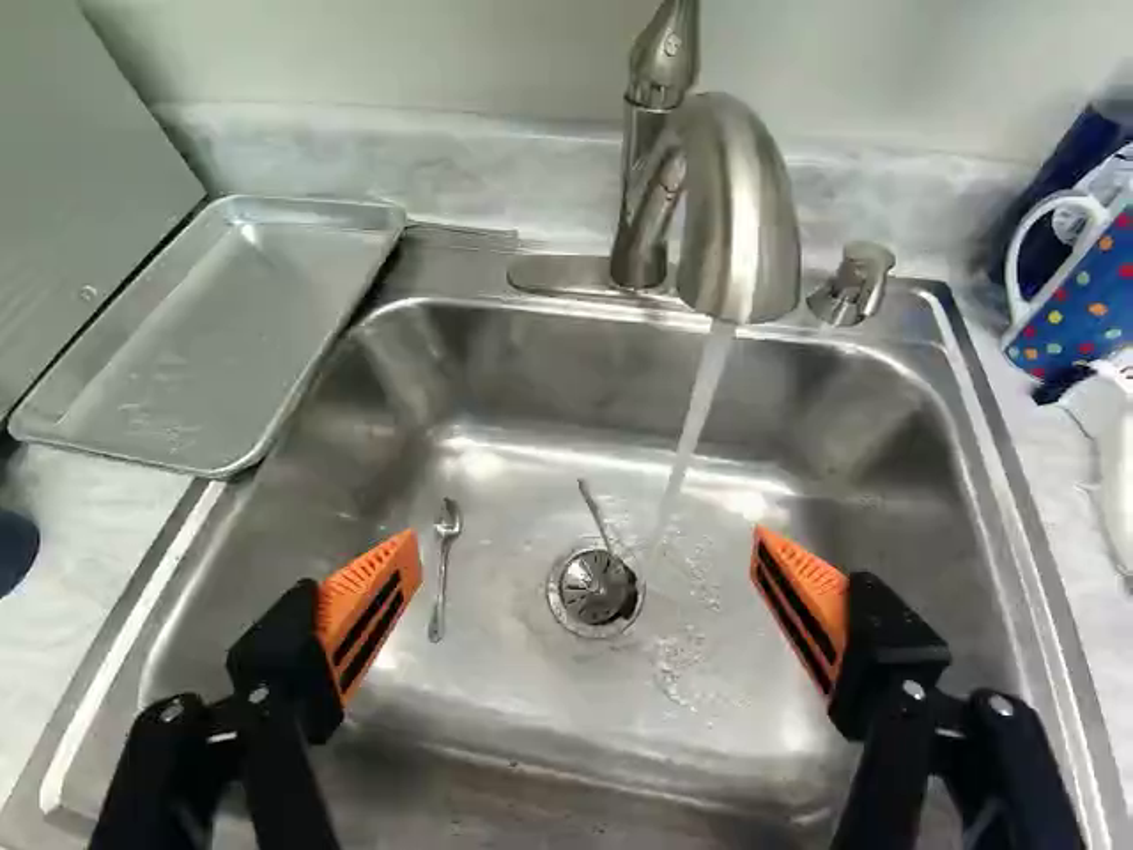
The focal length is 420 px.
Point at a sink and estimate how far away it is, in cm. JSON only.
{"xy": [512, 718], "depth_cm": 41.9}
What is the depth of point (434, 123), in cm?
40.3
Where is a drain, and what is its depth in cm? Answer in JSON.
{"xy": [593, 587], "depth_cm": 48.4}
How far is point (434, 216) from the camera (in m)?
0.47
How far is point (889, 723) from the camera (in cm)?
9.5
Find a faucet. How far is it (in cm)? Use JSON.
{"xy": [739, 215], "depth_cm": 16.2}
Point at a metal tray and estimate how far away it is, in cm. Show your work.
Pixel: (222, 337)
Edge pixels: (116, 457), (348, 200)
Size in pixels = sqrt((348 - 116)^2 + (457 - 200)^2) = 346 px
True size ≈ 32.5 cm
Distance from the camera = focal length * true size / size in pixels = 420 * 32.5 / 346 = 39.5 cm
